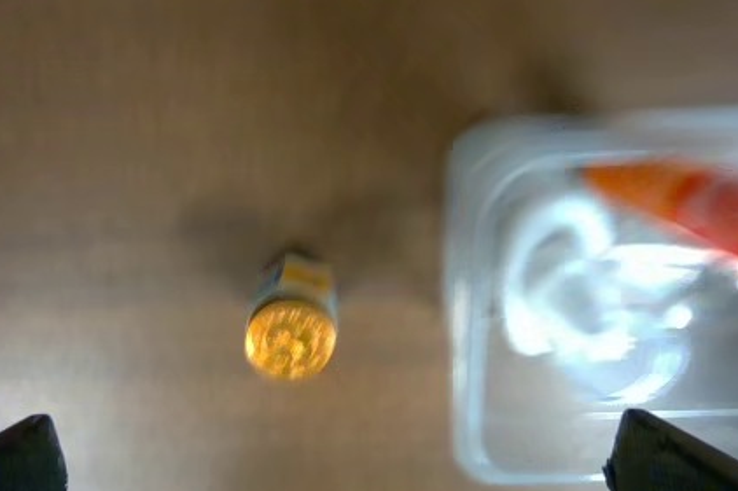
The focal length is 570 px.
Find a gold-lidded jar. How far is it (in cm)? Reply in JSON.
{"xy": [292, 320], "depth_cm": 24.3}
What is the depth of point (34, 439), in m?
0.087
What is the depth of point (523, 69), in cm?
25.4
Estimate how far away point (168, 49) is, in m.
0.251
